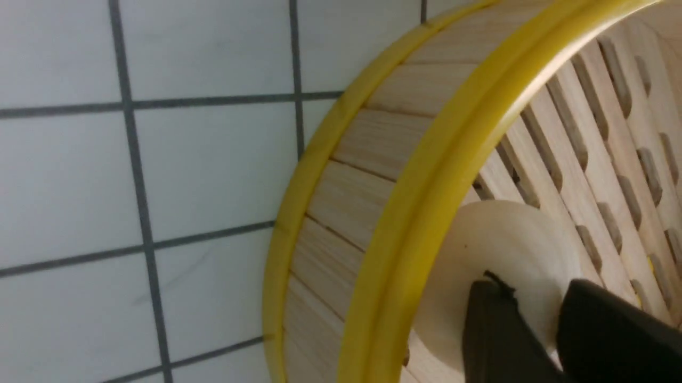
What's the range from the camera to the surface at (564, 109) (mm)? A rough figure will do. 185 mm
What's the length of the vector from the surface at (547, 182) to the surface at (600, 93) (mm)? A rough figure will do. 41 mm
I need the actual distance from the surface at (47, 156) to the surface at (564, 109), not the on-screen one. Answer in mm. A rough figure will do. 174 mm
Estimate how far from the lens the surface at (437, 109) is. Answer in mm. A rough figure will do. 117 mm
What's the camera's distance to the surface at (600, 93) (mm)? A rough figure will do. 190 mm
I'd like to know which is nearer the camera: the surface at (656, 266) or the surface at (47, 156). the surface at (47, 156)
